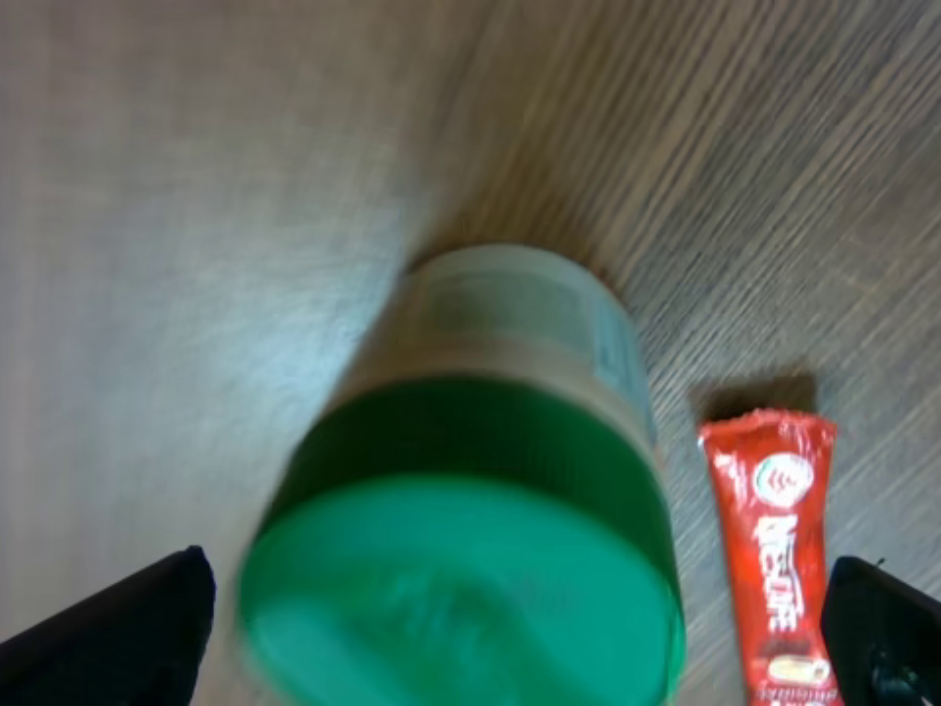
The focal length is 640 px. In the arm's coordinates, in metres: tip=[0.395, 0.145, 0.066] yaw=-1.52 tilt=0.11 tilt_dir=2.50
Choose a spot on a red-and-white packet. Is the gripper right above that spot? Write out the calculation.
Red-and-white packet: pixel (769, 448)
Spot straight below the gripper: (516, 584)
Offset right in the picture ≈ 0.059 m
Offset up in the picture ≈ -0.024 m (measured in the arm's xy plane; from this camera angle, the point appears above the landing spot)
Picture right, in the arm's axes = (cos(yaw), sin(yaw)) = (cos(-1.52), sin(-1.52)) = (0.051, -0.999)
Picture up, in the arm's axes = (-sin(yaw), cos(yaw)) = (0.999, 0.051)
Move = offset right · picture right + offset up · picture up = 0.059 · (0.051, -0.999) + (-0.024) · (0.999, 0.051) = (-0.021, -0.060) m
New position = tip + move = (0.395, 0.145) + (-0.021, -0.060) = (0.374, 0.085) m
Length of the move = √((-0.021)² + (-0.060)²) = 0.064 m
Lined up (within 0.02 m)? 0.064 ≥ 0.02, so no
